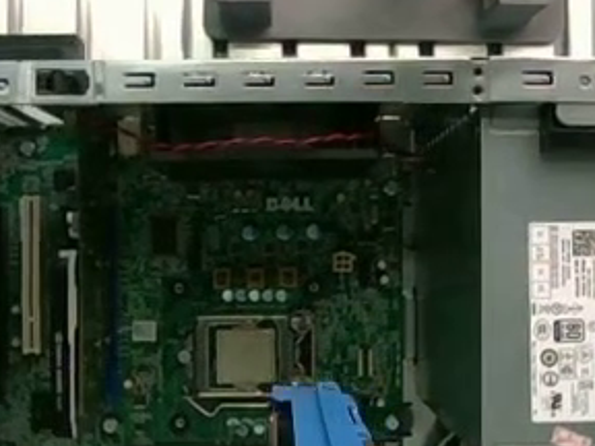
Which of the point at (358, 38) and the point at (593, 122) is at the front, depth-wise?
Answer: point at (593, 122)
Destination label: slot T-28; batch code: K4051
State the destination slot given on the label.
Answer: Slot T-28
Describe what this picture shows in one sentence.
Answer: It shows the inside of an open Dell desktop computer, with a green motherboard, a processor in its socket, a grey power supply on the right and a blue gripper part at the bottom.
Assess if the point at (122, 230) is at a larger distance from the camera than the point at (540, 440). True or false?
Answer: true
The point at (498, 155) — depth, in mm? Leave out the unit.
Answer: 320
Give me the range from the camera to the point at (129, 298). Answer in mm. Leave out the unit.
Answer: 454
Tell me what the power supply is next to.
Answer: The power supply is to the right of the green motherboard.
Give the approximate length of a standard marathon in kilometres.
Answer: About 42.2 kilometres
